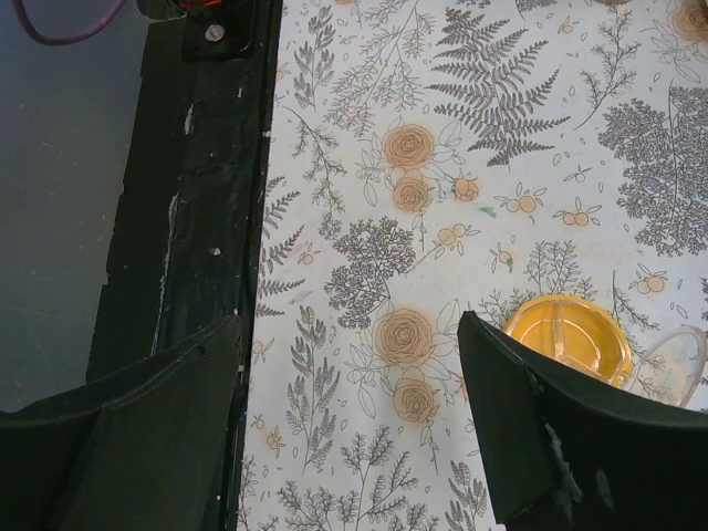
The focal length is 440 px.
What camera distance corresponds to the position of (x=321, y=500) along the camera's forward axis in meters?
0.272

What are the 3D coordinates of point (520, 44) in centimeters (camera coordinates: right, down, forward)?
(13.3, -18.0, 34.4)

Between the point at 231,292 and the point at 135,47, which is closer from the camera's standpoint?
the point at 231,292

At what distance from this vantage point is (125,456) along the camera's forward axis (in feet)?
0.244

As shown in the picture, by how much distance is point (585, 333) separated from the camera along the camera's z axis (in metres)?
0.266

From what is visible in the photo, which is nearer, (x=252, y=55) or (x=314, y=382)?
(x=314, y=382)

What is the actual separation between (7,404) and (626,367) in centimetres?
43.6

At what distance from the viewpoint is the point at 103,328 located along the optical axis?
0.335m

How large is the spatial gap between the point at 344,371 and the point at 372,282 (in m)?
0.064

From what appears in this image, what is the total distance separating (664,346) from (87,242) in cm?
43.1

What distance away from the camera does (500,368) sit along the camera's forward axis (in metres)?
0.108

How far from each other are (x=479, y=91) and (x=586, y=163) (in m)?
0.098

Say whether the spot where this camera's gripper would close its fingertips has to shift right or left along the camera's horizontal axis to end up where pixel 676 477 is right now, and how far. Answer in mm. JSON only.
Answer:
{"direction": "right", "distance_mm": 41}

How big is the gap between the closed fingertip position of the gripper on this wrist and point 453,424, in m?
0.158

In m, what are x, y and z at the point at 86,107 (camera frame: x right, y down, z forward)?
(-0.254, -0.154, 0.408)

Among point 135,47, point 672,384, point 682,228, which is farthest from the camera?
point 135,47

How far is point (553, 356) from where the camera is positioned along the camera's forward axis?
268 millimetres

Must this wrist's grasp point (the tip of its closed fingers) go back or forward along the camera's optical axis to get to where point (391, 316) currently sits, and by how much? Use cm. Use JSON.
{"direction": "forward", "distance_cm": 14.9}

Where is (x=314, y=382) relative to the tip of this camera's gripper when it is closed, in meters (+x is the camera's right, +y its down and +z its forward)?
(-0.026, 0.057, 0.145)

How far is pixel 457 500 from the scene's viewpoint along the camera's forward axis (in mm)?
259

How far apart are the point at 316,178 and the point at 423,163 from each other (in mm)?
83

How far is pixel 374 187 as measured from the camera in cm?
32.9

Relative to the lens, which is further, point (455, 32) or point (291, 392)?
point (455, 32)

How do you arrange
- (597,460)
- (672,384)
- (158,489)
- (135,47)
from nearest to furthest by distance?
(597,460) → (158,489) → (672,384) → (135,47)

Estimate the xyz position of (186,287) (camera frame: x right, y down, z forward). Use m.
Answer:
(-0.130, 0.013, 0.335)

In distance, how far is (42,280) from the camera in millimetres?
360

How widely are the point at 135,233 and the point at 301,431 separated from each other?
0.692 feet
